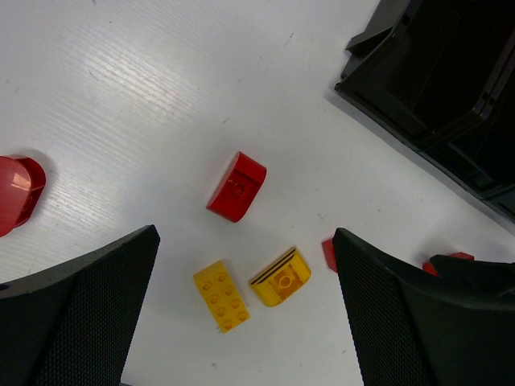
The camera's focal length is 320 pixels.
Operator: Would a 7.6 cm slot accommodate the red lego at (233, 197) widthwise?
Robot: yep
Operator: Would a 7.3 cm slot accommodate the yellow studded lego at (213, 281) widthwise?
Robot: yep
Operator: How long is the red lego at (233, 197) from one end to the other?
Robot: 5.9 cm
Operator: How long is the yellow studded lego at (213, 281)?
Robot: 6.6 cm
